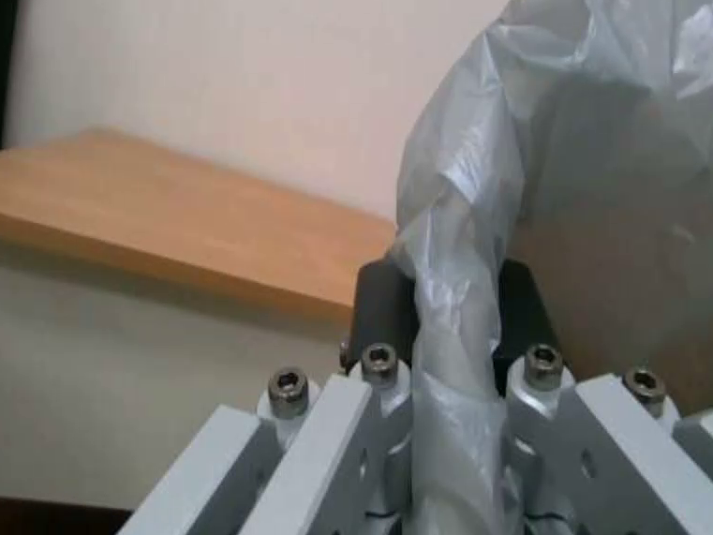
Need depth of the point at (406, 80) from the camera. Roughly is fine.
64 centimetres
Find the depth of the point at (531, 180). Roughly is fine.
12 centimetres
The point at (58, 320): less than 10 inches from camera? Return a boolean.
false
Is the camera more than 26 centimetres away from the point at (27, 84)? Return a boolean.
true
